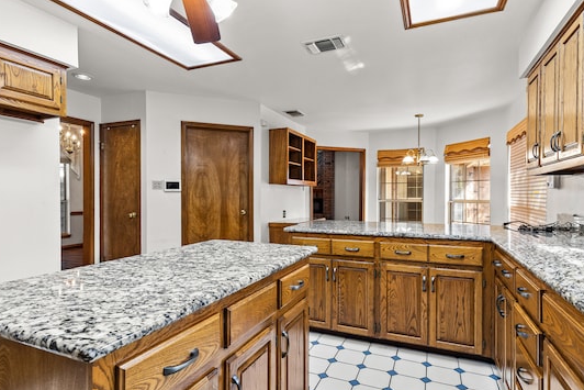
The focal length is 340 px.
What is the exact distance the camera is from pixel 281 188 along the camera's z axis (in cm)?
529

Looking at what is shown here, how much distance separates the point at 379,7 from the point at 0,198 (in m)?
2.75

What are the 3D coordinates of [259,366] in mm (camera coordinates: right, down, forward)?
(-119, 633, 1266)

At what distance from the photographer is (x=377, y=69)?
3291mm

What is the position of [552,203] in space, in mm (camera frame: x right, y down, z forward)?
(2258, 76, 2917)

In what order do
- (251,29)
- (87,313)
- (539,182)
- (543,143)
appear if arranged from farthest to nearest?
1. (539,182)
2. (251,29)
3. (543,143)
4. (87,313)

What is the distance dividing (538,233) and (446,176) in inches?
152

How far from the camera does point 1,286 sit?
1.08 m

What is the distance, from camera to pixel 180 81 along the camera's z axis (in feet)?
12.2

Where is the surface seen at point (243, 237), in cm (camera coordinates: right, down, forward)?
(-63, 55, 445)

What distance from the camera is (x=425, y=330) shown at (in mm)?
2512

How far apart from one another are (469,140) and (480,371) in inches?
159

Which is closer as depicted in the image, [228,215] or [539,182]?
[539,182]

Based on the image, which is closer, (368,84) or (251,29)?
(251,29)

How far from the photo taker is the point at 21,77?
2183 millimetres

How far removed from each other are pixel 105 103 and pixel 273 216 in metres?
2.59

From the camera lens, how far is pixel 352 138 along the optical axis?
263 inches

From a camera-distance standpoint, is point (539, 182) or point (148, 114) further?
point (148, 114)

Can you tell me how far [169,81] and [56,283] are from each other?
3069 mm

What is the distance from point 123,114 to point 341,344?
3.53 metres

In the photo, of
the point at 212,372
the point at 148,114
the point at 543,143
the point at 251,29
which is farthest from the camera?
the point at 148,114

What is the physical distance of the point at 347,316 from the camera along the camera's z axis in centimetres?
275

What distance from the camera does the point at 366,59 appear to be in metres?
3.05
